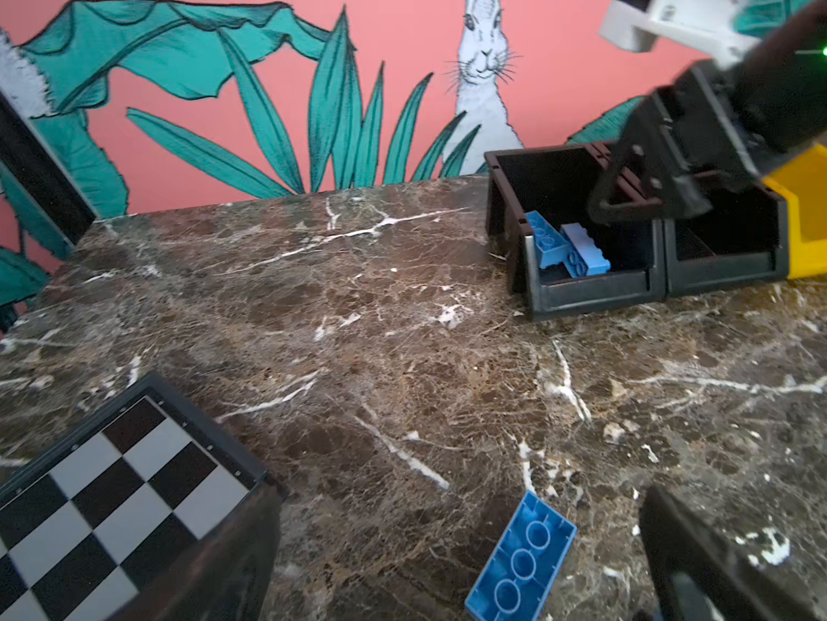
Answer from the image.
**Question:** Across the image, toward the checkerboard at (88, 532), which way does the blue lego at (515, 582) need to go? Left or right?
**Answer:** Left.

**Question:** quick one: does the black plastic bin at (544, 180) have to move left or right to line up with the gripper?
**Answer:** Left.

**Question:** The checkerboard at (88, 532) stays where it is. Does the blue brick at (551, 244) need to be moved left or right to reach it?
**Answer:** Left.

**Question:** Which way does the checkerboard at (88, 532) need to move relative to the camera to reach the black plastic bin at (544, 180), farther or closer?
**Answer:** Farther.

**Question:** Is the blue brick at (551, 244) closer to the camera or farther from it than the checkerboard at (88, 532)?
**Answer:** Farther.

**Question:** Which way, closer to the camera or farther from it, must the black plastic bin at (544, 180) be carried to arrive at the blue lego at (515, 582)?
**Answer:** Closer.

